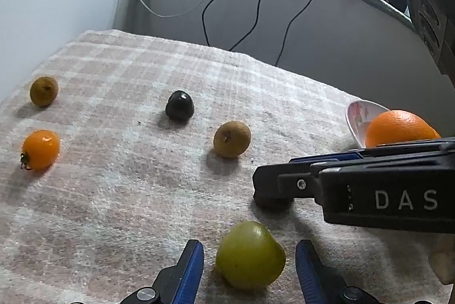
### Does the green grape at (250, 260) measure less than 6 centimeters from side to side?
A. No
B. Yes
B

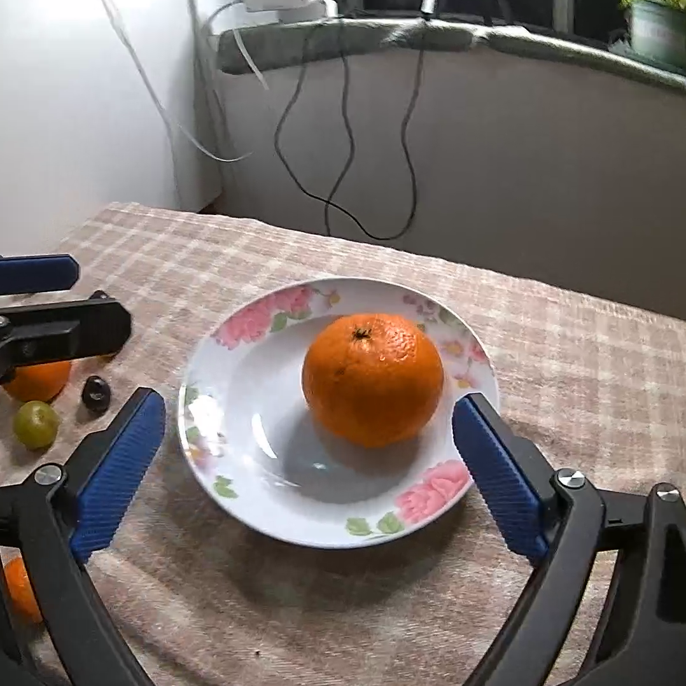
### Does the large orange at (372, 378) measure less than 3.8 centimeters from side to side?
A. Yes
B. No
B

